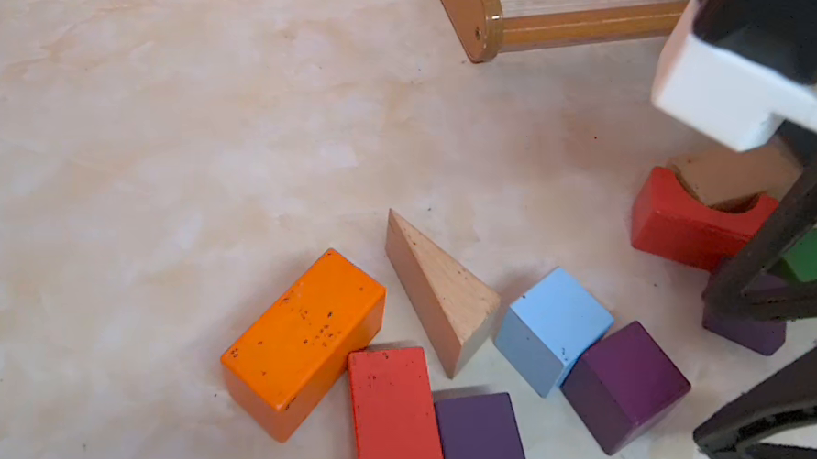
Looking at this image, is the orange block at pixel column 282, row 364 placed to the right or the left of the pale-blue cube at pixel column 557, row 318?
[1] left [2] right
1

Is the pale-blue cube at pixel column 557, row 318 narrow enough to fit between gripper fingers opened all the way to 7.4 cm?
[1] No [2] Yes
2

